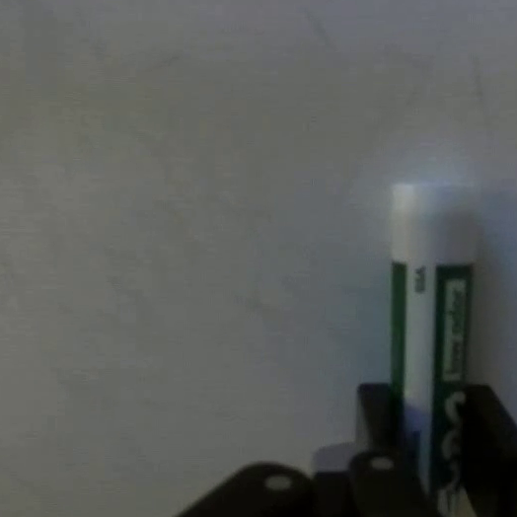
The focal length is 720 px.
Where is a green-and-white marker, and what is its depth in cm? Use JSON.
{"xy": [432, 208], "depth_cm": 15.1}
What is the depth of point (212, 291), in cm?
17.3
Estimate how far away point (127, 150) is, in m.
0.168
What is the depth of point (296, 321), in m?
0.172
